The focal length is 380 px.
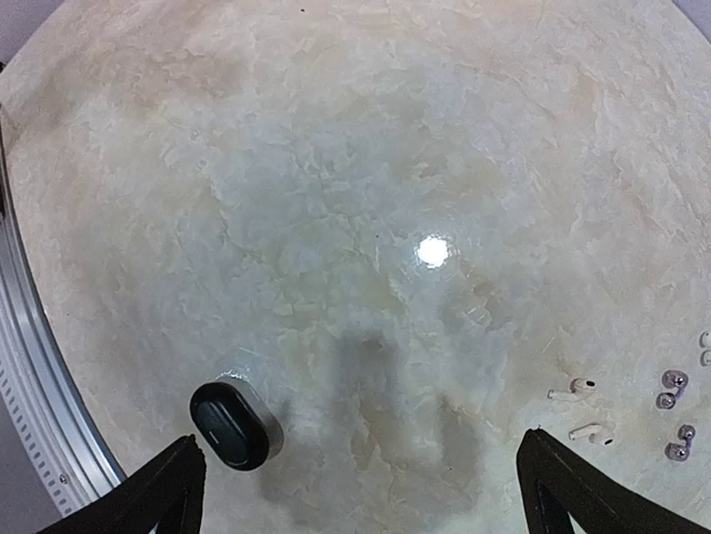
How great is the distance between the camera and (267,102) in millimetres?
266

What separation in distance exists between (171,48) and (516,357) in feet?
1.27

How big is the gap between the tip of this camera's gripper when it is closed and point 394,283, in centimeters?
15.6

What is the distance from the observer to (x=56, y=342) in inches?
10.74

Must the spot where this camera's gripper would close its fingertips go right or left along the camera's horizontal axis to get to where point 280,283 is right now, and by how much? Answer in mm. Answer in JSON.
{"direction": "left", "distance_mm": 53}

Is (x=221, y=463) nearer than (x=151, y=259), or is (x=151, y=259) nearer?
(x=221, y=463)

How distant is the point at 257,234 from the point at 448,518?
0.24m

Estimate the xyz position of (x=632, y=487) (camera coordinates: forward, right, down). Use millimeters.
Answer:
(203, 212, 171)

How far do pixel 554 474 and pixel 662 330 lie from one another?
0.23 metres

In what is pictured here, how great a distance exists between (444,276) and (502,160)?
0.295 feet

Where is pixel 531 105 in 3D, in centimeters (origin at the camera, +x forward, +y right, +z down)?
(24.2, 12.8, -11.8)

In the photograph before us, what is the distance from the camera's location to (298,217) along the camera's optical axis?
254 mm

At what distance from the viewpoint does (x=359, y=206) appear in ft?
0.82

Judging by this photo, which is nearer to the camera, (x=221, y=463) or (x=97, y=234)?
(x=221, y=463)

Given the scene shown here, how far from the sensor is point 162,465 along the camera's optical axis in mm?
74

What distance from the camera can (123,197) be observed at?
0.901 ft

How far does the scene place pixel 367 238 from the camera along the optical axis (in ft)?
0.81

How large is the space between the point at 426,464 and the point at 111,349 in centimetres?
25.9

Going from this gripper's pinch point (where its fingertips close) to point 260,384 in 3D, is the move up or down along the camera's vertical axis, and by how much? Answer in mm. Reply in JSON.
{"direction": "down", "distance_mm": 28}

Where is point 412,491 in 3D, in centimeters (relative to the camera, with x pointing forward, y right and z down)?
(22.6, 3.8, 15.4)

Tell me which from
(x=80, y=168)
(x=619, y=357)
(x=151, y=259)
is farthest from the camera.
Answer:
(x=80, y=168)

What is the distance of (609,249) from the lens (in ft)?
0.74

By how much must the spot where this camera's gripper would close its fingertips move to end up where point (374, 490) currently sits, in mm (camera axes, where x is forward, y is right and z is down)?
(136, 11, 101)

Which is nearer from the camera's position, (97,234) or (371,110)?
(371,110)

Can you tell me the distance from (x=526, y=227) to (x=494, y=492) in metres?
0.18

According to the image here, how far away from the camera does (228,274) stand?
256 mm

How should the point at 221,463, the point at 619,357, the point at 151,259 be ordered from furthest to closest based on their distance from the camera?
the point at 151,259, the point at 221,463, the point at 619,357
